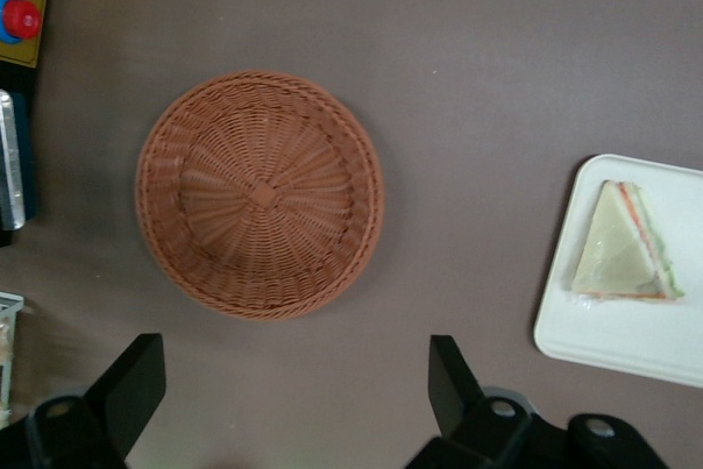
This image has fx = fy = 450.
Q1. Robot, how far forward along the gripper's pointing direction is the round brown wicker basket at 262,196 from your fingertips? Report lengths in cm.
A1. About 40.6 cm.

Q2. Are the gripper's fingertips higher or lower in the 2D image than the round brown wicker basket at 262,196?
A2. Lower.

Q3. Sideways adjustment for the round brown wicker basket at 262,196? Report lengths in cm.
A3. 7.5 cm to the left.

